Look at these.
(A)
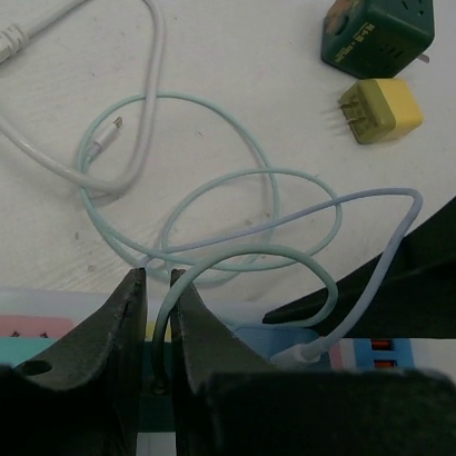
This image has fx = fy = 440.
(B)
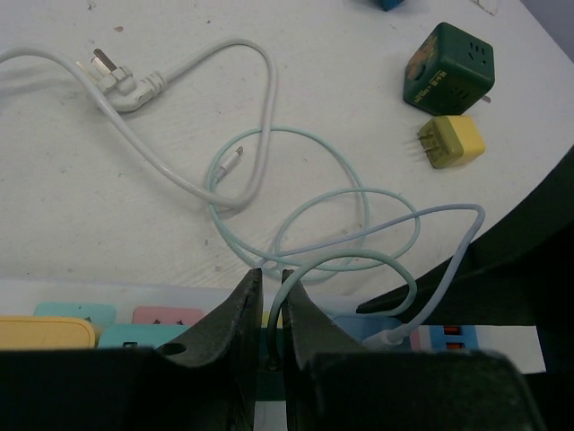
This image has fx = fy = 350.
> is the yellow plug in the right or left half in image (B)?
Right.
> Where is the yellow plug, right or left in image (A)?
Right.
